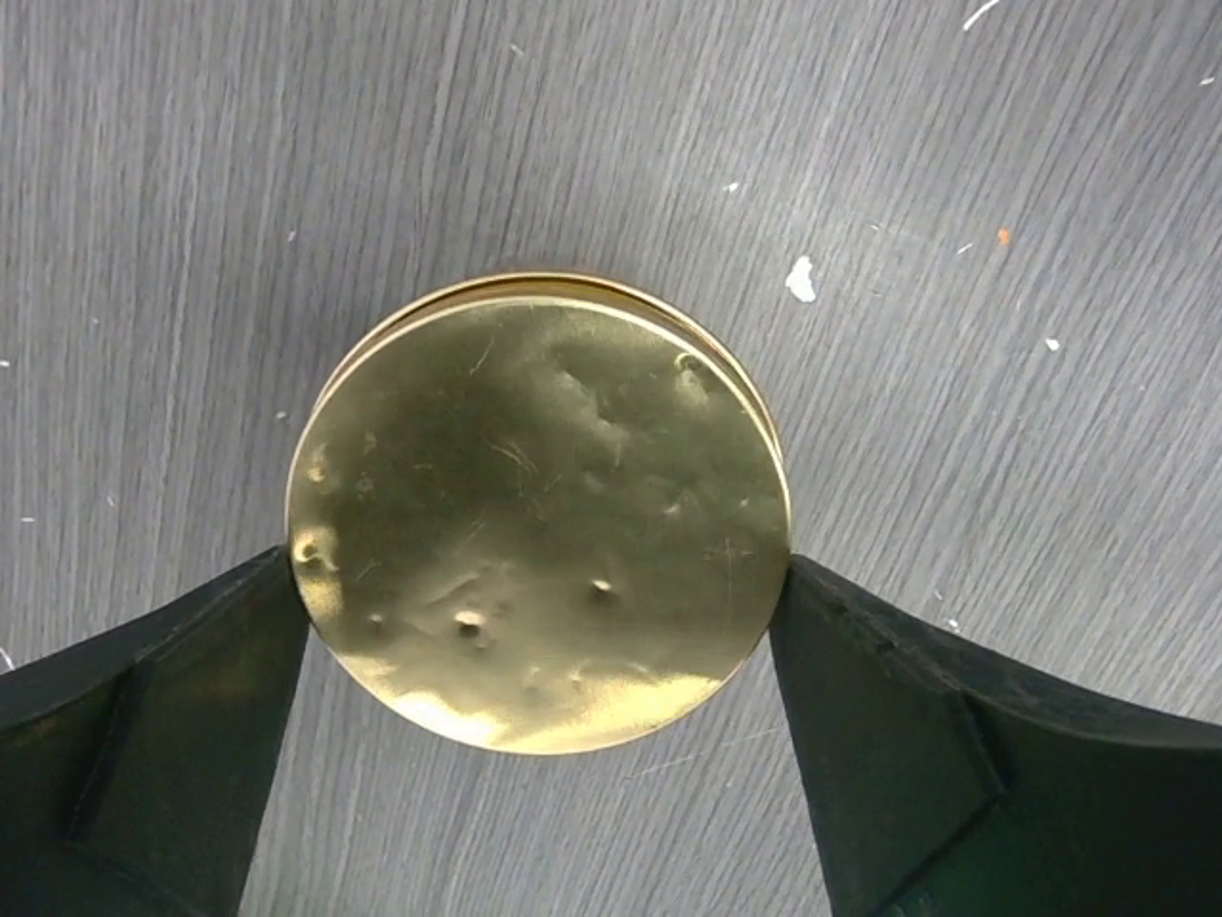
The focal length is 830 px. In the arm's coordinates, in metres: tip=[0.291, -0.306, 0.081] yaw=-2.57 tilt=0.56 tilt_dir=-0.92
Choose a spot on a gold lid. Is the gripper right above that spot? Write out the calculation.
Gold lid: pixel (541, 505)
Going straight down, the gripper lands at: (535, 562)
Offset right in the picture ≈ 0.002 m
Offset up in the picture ≈ 0.016 m
Picture right, in the arm's axes = (cos(yaw), sin(yaw)) = (cos(-2.57), sin(-2.57)) = (-0.841, -0.541)
Picture up, in the arm's axes = (-sin(yaw), cos(yaw)) = (0.541, -0.841)
Move = offset right · picture right + offset up · picture up = 0.002 · (-0.841, -0.541) + 0.016 · (0.541, -0.841) = (0.007, -0.015) m
Goal = tip + move = (0.291, -0.306) + (0.007, -0.015) = (0.298, -0.321) m
Distance to move = √(0.007² + (-0.015)²) = 0.017 m
Lined up (within 0.02 m)? 0.017 < 0.02, so yes
